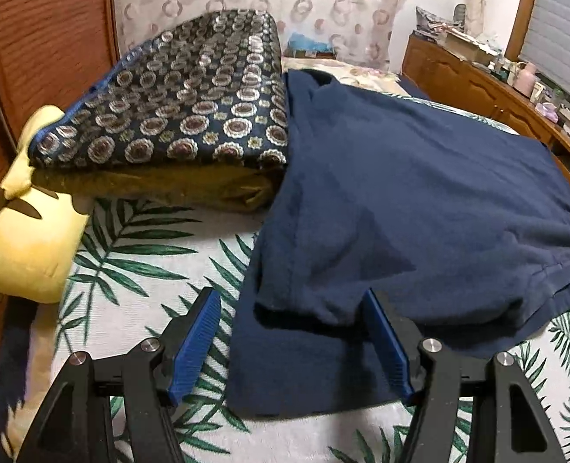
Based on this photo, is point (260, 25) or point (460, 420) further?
point (260, 25)

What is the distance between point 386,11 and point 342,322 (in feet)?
7.65

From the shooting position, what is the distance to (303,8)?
1.46 metres

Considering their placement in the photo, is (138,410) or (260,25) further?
(260,25)

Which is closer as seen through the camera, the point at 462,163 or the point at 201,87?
the point at 201,87

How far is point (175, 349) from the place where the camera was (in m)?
0.07

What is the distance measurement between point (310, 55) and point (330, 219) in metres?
1.86

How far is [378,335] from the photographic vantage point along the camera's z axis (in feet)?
0.30

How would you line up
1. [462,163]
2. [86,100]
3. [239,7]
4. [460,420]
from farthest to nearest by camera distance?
1. [239,7]
2. [462,163]
3. [86,100]
4. [460,420]

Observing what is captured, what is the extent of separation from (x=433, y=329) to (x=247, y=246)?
0.376ft

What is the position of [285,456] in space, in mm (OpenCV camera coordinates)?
(0, 99, 88)

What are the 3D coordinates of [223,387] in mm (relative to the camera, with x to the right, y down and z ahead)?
(-28, 71, 107)

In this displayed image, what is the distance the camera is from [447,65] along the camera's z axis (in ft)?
4.53

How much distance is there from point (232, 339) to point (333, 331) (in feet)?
0.15

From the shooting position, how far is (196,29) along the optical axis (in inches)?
9.83

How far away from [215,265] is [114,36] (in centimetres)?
124.0

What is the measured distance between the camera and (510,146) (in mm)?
301

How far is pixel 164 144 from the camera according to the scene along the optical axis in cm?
12.3

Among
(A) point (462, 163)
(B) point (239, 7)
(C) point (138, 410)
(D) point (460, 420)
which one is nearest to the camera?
(C) point (138, 410)

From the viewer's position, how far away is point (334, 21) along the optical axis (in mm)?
1547

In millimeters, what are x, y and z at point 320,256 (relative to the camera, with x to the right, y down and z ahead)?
(16, 12, 123)

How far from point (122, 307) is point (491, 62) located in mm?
2180

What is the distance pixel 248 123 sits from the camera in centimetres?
14.1
